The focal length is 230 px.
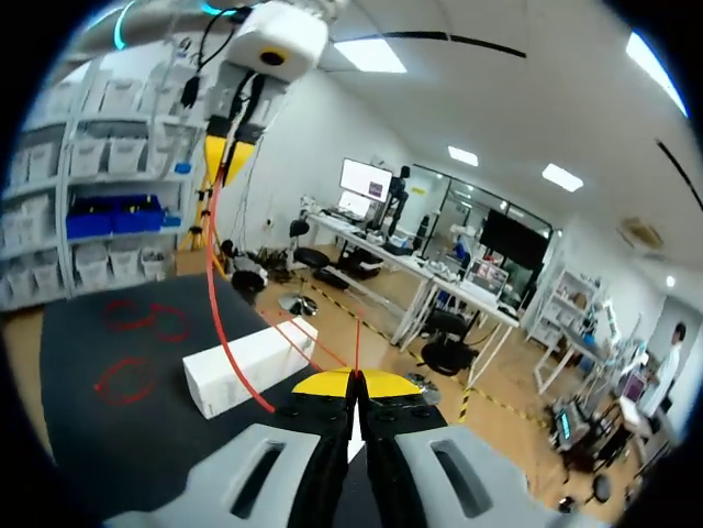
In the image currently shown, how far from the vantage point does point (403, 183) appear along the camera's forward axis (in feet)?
10.54

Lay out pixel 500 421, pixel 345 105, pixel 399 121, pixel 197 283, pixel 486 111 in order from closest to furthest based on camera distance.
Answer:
pixel 197 283, pixel 500 421, pixel 486 111, pixel 345 105, pixel 399 121

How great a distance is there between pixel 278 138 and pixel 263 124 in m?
2.69

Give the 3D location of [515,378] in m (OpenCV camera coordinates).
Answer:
(1.874, 1.304, 2.045)

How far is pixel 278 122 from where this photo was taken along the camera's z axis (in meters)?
2.20

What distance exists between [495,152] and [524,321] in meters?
3.30

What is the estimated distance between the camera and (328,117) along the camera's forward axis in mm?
2774

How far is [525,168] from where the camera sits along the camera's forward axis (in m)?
2.78

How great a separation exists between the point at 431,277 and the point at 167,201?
7.913 feet

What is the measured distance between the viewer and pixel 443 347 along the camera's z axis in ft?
5.25

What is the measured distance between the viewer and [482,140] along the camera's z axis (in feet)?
9.02

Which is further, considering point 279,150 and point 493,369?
point 279,150

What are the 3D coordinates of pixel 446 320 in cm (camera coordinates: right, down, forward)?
(65.1, 37.9, 158.2)

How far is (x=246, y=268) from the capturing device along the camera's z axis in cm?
200.5

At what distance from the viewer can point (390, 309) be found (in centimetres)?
267.8

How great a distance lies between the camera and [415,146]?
4819mm

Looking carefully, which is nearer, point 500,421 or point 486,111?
point 500,421

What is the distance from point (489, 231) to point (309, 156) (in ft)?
8.03

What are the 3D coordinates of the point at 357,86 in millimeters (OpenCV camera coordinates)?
(0, -2617, 2580)

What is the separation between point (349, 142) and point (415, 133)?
1.47 meters

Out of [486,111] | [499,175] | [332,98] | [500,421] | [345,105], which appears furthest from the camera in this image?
[499,175]

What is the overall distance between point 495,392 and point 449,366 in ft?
3.28
